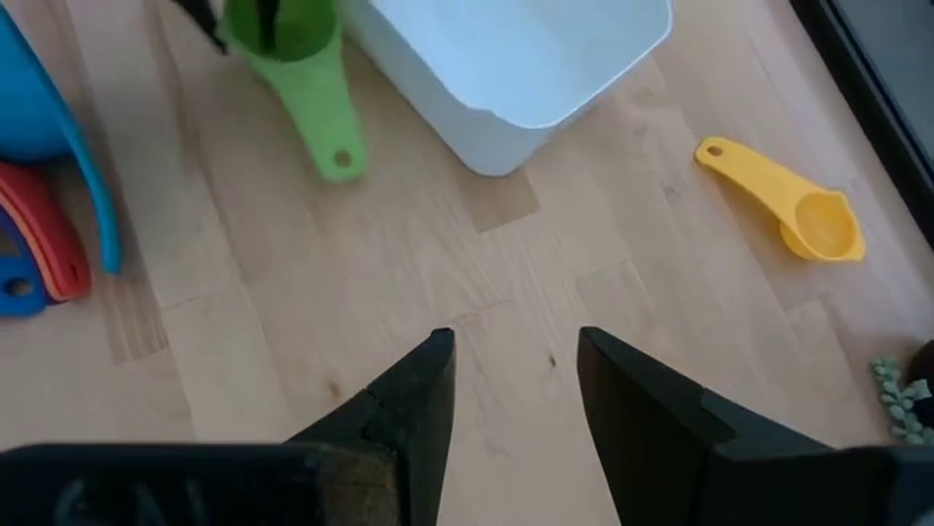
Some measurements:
Operator question: how far should I jog the arm left/right and up/down to center on the light blue cup located at x=40, y=132?
A: left 8.8 in; up 1.4 in
B: left 8.8 in; down 1.4 in
C: right 8.8 in; up 1.4 in
D: right 8.8 in; down 1.4 in

A

Give the up/down error between the gripper's forward axis and the white basket located at x=501, y=66, measured in the wrist camera view.
A: down 2.8 in
B: up 2.8 in

B

